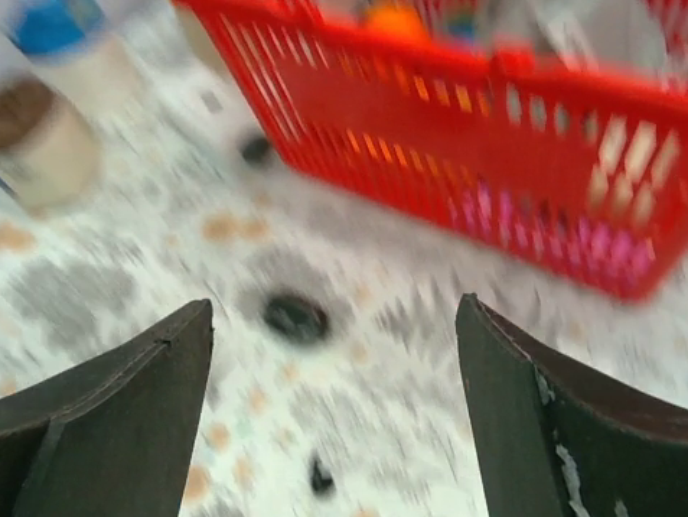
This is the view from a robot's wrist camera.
> Could you check which is nearer to the camera, point (x=300, y=314) or point (x=678, y=233)?
point (x=678, y=233)
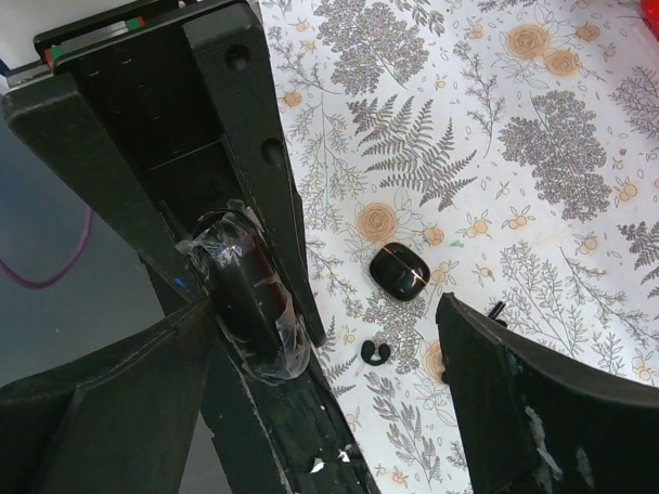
> Could you check which is nearer to the camera, point (x=535, y=481) or point (x=142, y=35)?
point (x=535, y=481)
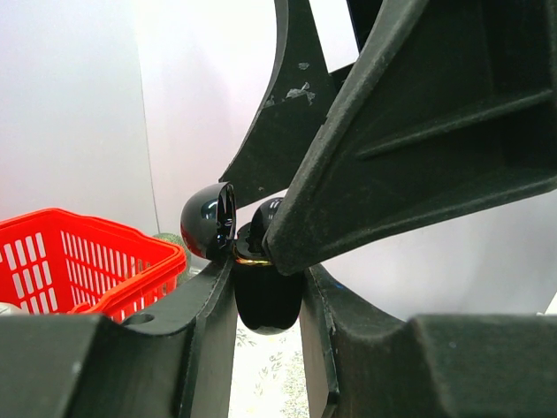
> Could you check which is nearer to the camera, point (x=147, y=35) or point (x=545, y=243)?
point (x=545, y=243)
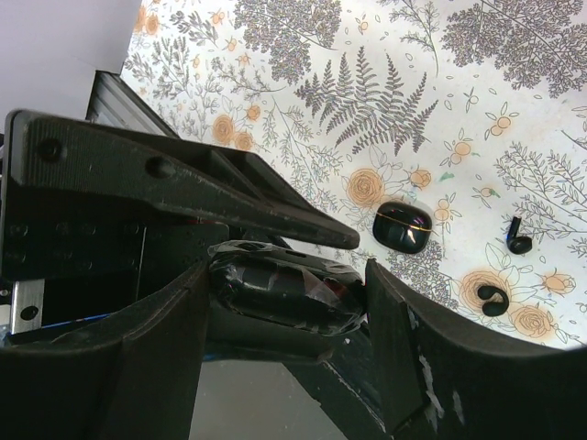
> Could you check which is nearer to the camera, point (x=434, y=125) or point (x=179, y=236)?
point (x=179, y=236)
